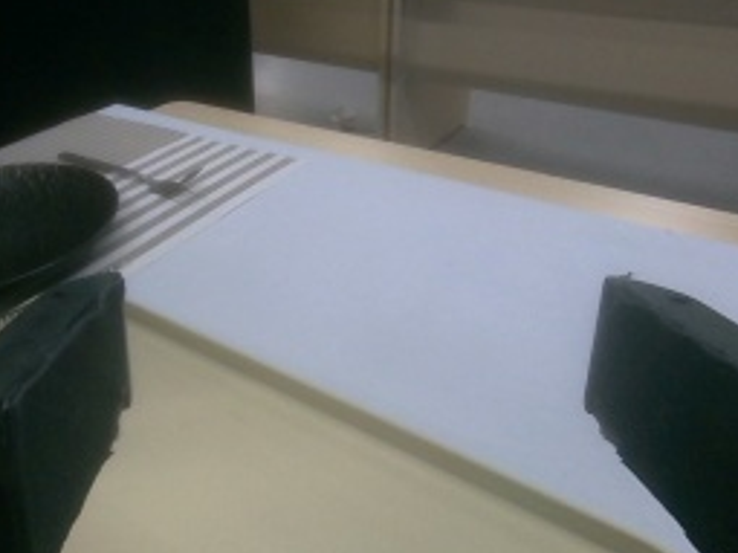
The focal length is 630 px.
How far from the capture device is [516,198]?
0.536 metres

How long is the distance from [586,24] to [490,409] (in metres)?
1.453

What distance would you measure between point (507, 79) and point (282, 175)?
1.272 m

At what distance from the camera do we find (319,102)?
1.997 meters

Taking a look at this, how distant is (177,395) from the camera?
0.325 metres

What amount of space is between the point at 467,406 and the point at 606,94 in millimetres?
1477

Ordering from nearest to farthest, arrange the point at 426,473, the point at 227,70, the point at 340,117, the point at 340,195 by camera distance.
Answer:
the point at 426,473 < the point at 340,195 < the point at 227,70 < the point at 340,117

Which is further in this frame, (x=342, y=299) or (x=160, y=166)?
(x=160, y=166)

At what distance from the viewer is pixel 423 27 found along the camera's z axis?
169.7 cm

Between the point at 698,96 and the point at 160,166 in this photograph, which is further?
the point at 698,96

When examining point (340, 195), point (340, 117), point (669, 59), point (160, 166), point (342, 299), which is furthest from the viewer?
point (340, 117)

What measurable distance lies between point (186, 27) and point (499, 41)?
39.38 inches

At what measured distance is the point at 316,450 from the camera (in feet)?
0.979

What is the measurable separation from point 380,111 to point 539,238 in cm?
148.1

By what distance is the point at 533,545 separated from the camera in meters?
0.263

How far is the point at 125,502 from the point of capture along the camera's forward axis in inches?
10.59

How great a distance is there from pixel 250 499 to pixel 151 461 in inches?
2.08

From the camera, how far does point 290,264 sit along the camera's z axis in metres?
0.444

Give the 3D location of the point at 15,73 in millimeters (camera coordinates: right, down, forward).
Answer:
(-399, -230, 666)

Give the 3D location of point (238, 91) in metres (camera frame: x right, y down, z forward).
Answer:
(-0.215, -0.304, 1.008)

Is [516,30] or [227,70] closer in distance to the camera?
[227,70]

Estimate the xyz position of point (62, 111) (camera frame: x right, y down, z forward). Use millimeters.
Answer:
(-376, -202, 729)

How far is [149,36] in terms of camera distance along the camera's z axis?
81.5 cm
